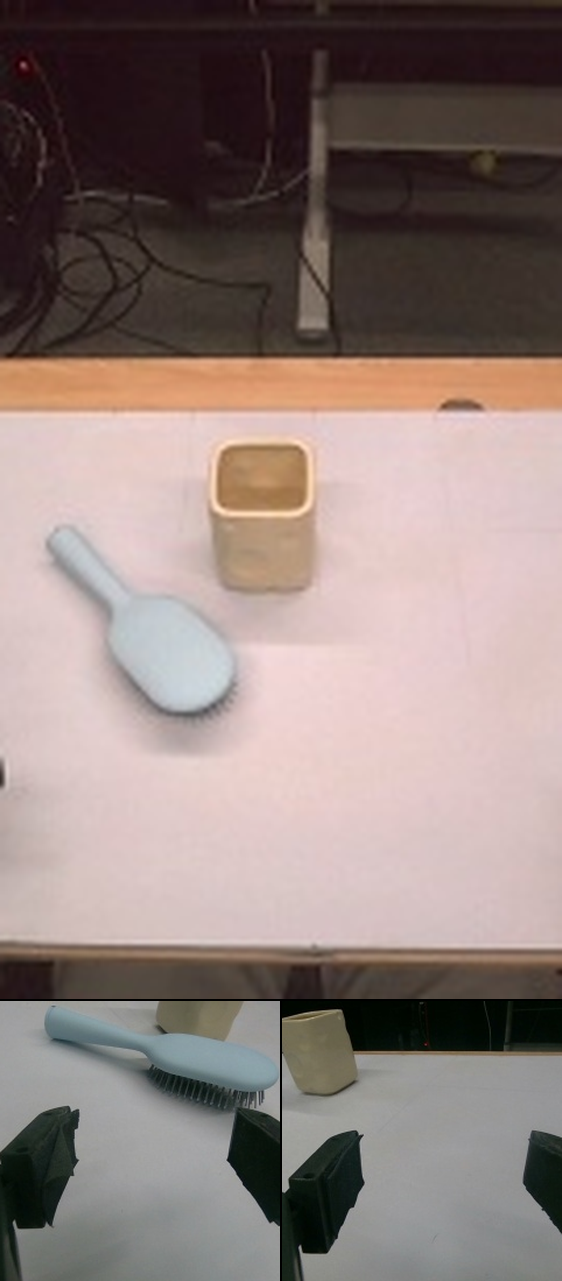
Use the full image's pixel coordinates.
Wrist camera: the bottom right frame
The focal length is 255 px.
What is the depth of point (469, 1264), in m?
0.14
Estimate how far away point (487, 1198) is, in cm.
18.1
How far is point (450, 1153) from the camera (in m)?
0.23
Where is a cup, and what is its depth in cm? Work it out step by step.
Pixel: (316, 1050)
Opposite edges: (287, 1061), (351, 1043)
Span in the image = √((351 − 287)² + (1061 − 1043)²) = 66 px
Physical span ≈ 9.5 cm
Depth = focal length × physical span / span in the image = 255 × 9.5 / 66 = 36.7 cm
